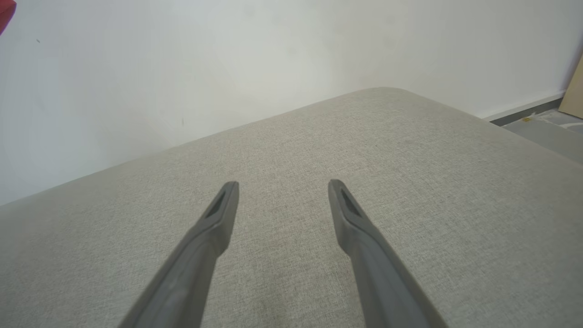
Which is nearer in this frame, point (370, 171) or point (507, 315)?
point (507, 315)

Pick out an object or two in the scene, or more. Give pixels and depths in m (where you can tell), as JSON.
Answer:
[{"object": "garment", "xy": [5, 14]}, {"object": "wide grey cushion", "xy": [409, 151], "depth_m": 0.247}, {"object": "white wall", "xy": [227, 55], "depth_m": 0.506}]

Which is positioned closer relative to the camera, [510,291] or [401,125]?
[510,291]

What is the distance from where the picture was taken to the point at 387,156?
245mm

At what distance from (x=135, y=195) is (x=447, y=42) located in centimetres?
78.6

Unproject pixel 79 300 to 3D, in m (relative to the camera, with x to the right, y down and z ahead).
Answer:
(-0.181, 0.101, 0.179)

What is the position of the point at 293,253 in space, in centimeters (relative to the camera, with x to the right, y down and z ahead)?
(0.0, 5.7, 17.8)

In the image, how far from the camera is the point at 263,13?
1.567 feet

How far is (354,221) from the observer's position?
83 mm

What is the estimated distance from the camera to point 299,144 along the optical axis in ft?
0.99

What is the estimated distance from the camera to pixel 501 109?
72.3 cm

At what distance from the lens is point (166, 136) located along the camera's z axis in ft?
1.88

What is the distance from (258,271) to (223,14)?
53.1 cm

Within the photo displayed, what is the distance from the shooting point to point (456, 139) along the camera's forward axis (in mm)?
251

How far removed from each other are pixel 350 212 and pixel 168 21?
57.5 cm

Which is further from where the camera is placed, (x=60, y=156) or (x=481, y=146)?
(x=60, y=156)

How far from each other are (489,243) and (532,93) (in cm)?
94.5

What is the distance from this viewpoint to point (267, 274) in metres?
0.17
